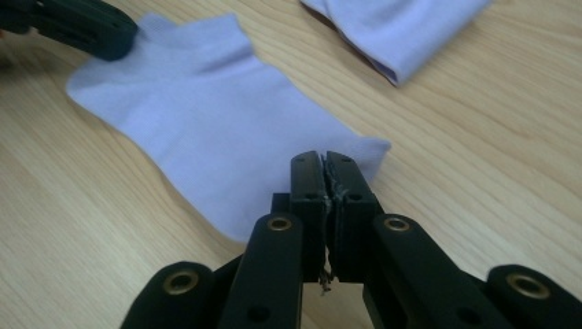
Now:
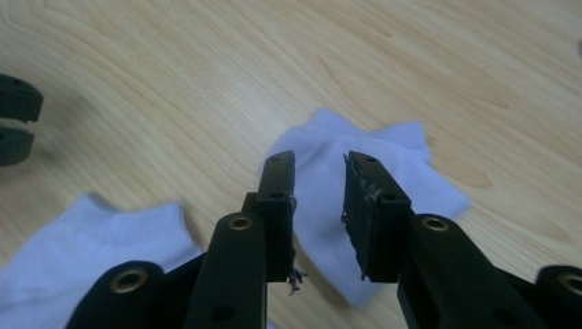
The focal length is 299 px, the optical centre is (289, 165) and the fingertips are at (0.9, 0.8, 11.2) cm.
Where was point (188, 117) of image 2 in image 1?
out of view
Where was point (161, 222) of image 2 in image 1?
[220, 26]
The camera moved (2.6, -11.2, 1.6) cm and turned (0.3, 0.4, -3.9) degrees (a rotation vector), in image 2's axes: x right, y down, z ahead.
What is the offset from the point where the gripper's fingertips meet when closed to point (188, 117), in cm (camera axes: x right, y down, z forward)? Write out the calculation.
Same point in image 1: out of view, so can't triangulate
Depth ~ 19.4 cm
Right of the camera = (x - centre x) * depth / focal length = (188 - 289) * 19.4 / 299 = -6.6 cm
Down from the camera = (y - centre y) * depth / focal length = (117 - 165) * 19.4 / 299 = -3.1 cm
Offset = (right, down, depth) - fingertips = (-6.6, -3.1, 19.4) - (0.9, 0.8, 11.2) = (-7.5, -3.9, 8.2) cm
Would closing now pinch that exact spot? no
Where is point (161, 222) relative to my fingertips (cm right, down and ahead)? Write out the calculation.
Same point in image 1: (220, 26)
Lens distortion: small
With the camera's turn undone = (220, 26) rotated by (-0.3, -0.4, 3.9) degrees = (228, 23)
Shift in y = 23 - 222 = -199 px
Pixels from centre = 23 - 165 = -142 px
Depth = (focal length * move down - pixels from centre * move ahead) / shift = (299 * (-11.2) - (-142) * 1.6) / (-199) = (-3348.8 - (-227.2)) / (-199) = -3121.6 / (-199) = 15.7 cm
Right of the camera = (x - centre x) * depth / focal length = (161 - 289) * 15.7 / 299 = -6.7 cm
Down from the camera = (y - centre y) * depth / focal length = (222 - 165) * 15.7 / 299 = 3.0 cm
Offset = (right, down, depth) - fingertips = (-6.7, 3.0, 15.7) - (0.9, 0.8, 11.2) = (-7.6, 2.2, 4.5) cm
Would closing now pinch that exact spot? no
